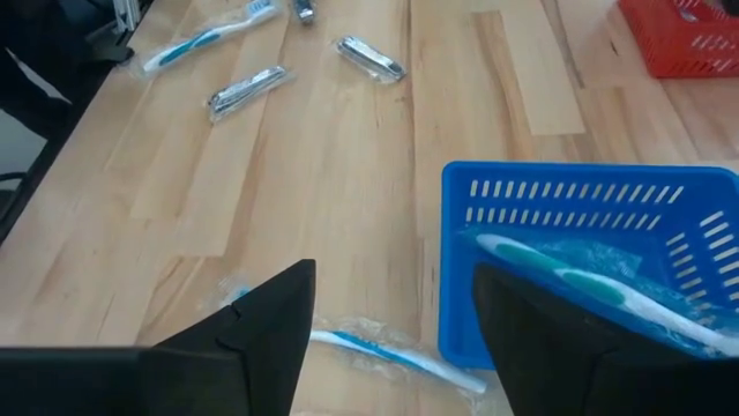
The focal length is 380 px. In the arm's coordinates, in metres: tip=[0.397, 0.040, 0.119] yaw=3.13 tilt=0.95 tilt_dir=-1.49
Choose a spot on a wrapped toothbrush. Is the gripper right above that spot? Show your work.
Wrapped toothbrush: pixel (381, 346)
Where the gripper would land: (413, 364)
Error right in the picture ~ -0.018 m
Error up in the picture ~ 0.012 m
Picture right, in the arm's axes = (cos(yaw), sin(yaw)) = (cos(3.13), sin(3.13)) = (-1.000, 0.012)
Picture up, in the arm's axes = (-sin(yaw), cos(yaw)) = (-0.012, -1.000)
Move = error right * picture right + error up * picture up = -0.018 * (-1.000, 0.012) + 0.012 * (-0.012, -1.000) = (0.018, -0.012) m
New position = tip + move = (0.397, 0.040) + (0.018, -0.012) = (0.415, 0.028) m
Length of the move = sqrt(0.018**2 + (-0.012)**2) = 0.022 m
Lined up (within 0.02 m)? 0.022 >= 0.02, so no
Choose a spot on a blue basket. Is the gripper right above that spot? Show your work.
Blue basket: pixel (577, 190)
Where the gripper would land: (413, 364)
Error right in the picture ~ 0.104 m
Error up in the picture ~ 0.087 m
Picture right, in the arm's axes = (cos(yaw), sin(yaw)) = (cos(3.13), sin(3.13)) = (-1.000, 0.012)
Picture up, in the arm's axes = (-sin(yaw), cos(yaw)) = (-0.012, -1.000)
Move = error right * picture right + error up * picture up = 0.104 * (-1.000, 0.012) + 0.087 * (-0.012, -1.000) = (-0.105, -0.086) m
New position = tip + move = (0.397, 0.040) + (-0.105, -0.086) = (0.292, -0.046) m
Length of the move = sqrt((-0.105)**2 + (-0.086)**2) = 0.136 m
Lined up (within 0.02 m)? 0.136 >= 0.02, so no
